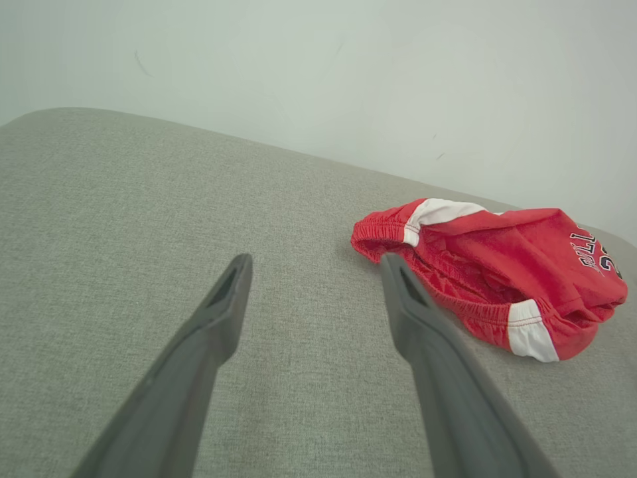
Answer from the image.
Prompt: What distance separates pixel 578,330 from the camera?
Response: Its depth is about 23.6 cm.

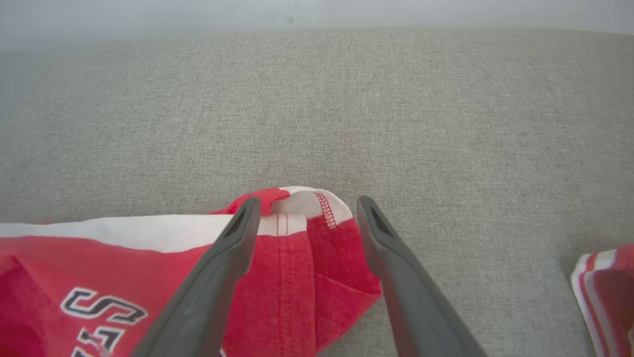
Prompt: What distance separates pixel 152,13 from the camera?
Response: Its depth is about 35.6 cm.

